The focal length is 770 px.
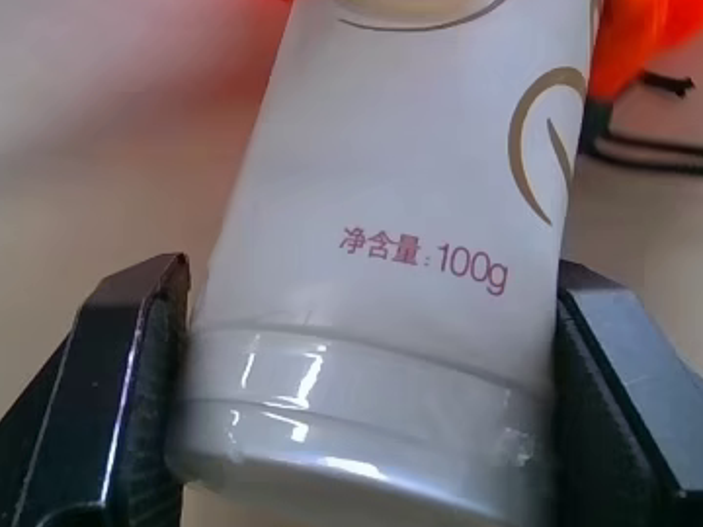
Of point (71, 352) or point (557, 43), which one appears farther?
point (557, 43)

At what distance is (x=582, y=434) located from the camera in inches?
2.83

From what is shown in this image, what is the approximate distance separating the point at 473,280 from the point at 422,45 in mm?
33

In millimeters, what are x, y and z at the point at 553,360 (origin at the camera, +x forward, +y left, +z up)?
(80, -20, -10)

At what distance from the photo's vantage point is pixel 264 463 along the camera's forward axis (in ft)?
0.22

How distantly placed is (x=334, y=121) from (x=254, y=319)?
0.03m

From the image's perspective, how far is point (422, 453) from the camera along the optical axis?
0.225 ft

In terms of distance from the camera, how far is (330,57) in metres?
0.10

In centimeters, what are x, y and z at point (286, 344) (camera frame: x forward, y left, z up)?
(7.3, 0.6, -0.8)

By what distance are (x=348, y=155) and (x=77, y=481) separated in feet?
0.15

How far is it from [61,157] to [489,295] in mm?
112

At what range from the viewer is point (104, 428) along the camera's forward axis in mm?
62

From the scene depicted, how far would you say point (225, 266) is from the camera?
0.08 metres

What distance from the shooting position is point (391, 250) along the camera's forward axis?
0.08m

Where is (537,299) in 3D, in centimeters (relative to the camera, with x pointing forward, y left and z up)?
(8.1, -1.9, -0.4)

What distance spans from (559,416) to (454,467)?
14 mm

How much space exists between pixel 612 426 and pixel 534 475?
0.034 ft

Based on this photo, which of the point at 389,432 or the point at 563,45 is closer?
the point at 389,432

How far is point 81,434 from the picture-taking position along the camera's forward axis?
0.06 m

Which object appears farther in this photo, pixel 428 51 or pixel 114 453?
pixel 428 51

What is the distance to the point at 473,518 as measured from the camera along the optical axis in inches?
2.73
